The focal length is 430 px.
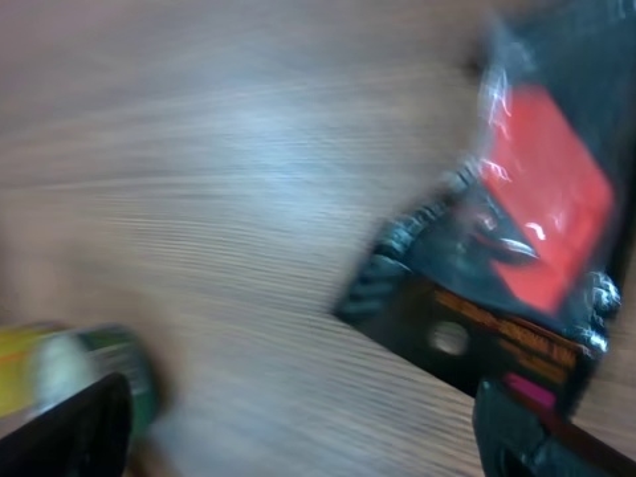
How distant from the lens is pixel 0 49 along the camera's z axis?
28.7 centimetres

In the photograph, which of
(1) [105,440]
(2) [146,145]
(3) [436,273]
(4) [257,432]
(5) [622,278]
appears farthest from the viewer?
(2) [146,145]

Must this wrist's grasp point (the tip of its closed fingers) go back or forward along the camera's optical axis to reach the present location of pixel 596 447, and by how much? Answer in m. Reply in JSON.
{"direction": "back", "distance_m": 0.031}

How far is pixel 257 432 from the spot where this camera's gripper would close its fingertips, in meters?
0.115

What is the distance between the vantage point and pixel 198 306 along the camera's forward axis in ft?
0.680

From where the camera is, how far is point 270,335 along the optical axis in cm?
18.7

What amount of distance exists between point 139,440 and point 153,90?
0.622ft

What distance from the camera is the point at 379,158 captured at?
15.9cm

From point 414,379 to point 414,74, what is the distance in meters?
0.108

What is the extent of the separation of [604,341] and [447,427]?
58mm

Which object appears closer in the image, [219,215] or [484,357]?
[484,357]

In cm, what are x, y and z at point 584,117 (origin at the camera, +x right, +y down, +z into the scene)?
(7.6, -3.5, 12.4)

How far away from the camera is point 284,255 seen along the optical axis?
0.594 ft

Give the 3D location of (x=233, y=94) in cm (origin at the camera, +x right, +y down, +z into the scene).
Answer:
(-3.8, -6.4, 19.0)

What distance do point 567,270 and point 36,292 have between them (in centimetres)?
30.3

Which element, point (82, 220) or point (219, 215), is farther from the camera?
point (82, 220)

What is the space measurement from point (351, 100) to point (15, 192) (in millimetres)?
255

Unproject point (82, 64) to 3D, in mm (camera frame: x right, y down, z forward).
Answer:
(-136, -101, 242)

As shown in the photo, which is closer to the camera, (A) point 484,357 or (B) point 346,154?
(A) point 484,357

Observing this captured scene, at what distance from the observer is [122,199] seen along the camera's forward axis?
0.231 meters

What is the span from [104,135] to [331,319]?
0.168 metres

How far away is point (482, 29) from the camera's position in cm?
13.9

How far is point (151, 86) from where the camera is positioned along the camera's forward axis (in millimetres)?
215

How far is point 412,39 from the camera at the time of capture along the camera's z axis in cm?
15.0

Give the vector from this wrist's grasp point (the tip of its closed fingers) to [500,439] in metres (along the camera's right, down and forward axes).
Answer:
(0.038, 0.004, -0.012)

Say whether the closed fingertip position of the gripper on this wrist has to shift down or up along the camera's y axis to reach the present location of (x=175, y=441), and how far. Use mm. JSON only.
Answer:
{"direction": "down", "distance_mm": 71}

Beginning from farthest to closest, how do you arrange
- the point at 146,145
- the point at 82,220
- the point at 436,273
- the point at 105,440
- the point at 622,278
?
the point at 82,220
the point at 146,145
the point at 436,273
the point at 622,278
the point at 105,440
